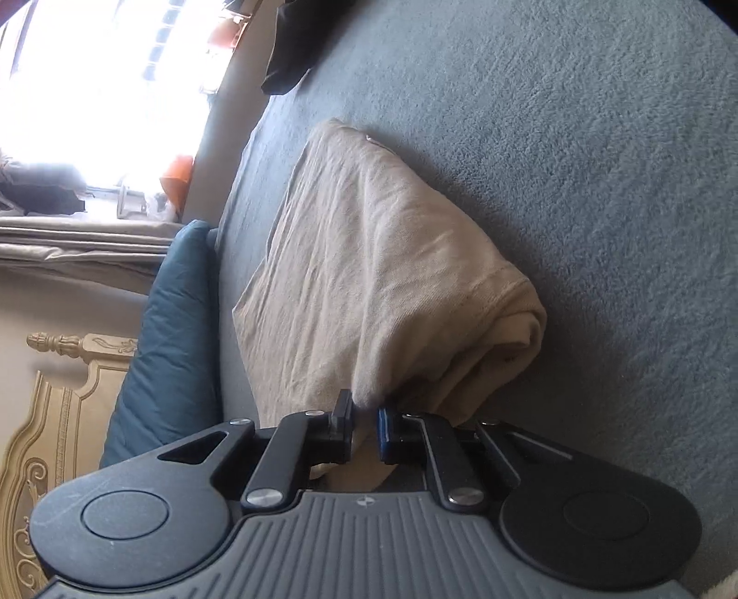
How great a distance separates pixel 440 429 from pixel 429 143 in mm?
167

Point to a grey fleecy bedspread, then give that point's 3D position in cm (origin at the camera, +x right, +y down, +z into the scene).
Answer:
(577, 161), at (8.4, -6.1, 10.8)

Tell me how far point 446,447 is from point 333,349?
0.09 meters

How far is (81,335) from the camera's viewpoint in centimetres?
117.4

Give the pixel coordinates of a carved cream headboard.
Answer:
(60,415)

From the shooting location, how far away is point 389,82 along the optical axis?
23.5 centimetres

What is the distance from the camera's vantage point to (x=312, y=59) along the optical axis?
427 millimetres

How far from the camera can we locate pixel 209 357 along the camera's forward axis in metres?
0.67

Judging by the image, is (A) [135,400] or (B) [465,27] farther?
(A) [135,400]

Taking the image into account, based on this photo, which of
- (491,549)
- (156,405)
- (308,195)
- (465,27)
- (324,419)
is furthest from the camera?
(156,405)

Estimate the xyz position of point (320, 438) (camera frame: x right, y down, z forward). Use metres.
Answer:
(-0.012, 0.033, 0.089)

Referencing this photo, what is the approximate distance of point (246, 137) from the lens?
1329 mm

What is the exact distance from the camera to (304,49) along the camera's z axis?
16.14 inches

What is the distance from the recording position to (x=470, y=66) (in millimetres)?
158

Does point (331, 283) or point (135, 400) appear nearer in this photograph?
point (331, 283)

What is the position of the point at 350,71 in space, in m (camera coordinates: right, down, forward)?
(-0.016, -0.264, 0.303)

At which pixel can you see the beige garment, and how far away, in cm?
(378,258), 12.8 cm

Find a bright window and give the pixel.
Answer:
[116,79]

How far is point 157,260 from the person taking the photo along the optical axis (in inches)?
51.91

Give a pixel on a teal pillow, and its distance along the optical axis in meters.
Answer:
[171,337], 0.660 meters

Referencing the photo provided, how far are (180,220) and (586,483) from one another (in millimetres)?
1864

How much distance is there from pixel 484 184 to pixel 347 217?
0.265 ft
